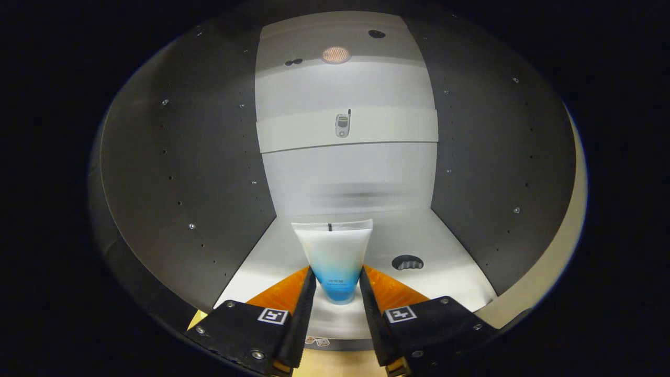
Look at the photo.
- Estimate the camera's range to the spot at (223,157). I need it in cm. Don't use digits.
- nineteen centimetres
- How far off is the white shelf near (398,128) from whoever took this picture (cm)? Don't use digits.
- twenty-seven centimetres
- Give me the depth of the soft tube near (335,251). I need it in cm. Don't use digits.
- ten centimetres
- Straight-line distance, the white shelf near (398,128) to the soft tube near (335,251) (cm)? Don't use digits.
- twenty-six centimetres
- Which sits in front relative to the camera, the spot at (301,234) or the spot at (342,82)?
- the spot at (301,234)
- I need to know which of the spot at (393,164) and the spot at (468,266) is farther from the camera.
- the spot at (393,164)
- What is the distance between the spot at (404,76) and the pale back wall near (345,178), measured point to point (cm)? Don't use digits.
- twenty-six centimetres
